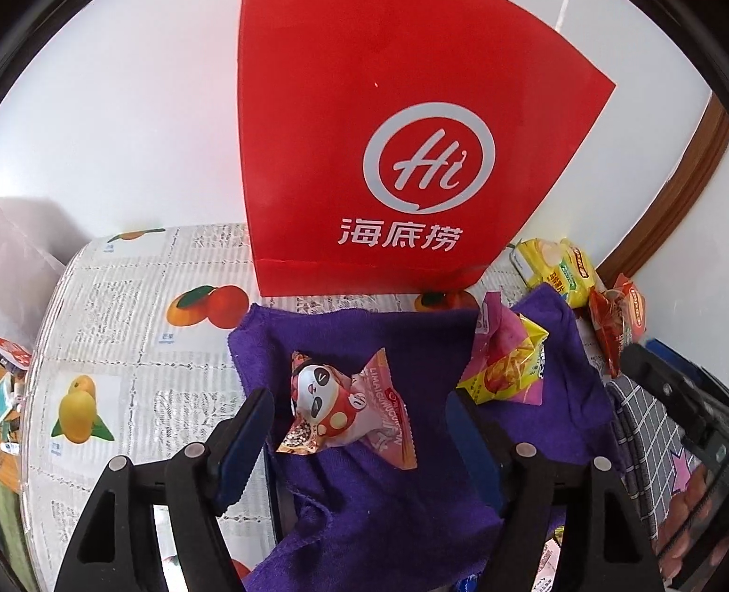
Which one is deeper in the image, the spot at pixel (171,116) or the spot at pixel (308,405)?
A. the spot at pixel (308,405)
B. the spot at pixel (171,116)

B

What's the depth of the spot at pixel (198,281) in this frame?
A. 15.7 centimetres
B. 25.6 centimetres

B

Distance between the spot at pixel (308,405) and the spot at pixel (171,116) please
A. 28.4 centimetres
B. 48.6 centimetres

A

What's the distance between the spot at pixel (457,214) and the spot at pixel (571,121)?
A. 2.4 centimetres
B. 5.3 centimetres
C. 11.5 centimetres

C

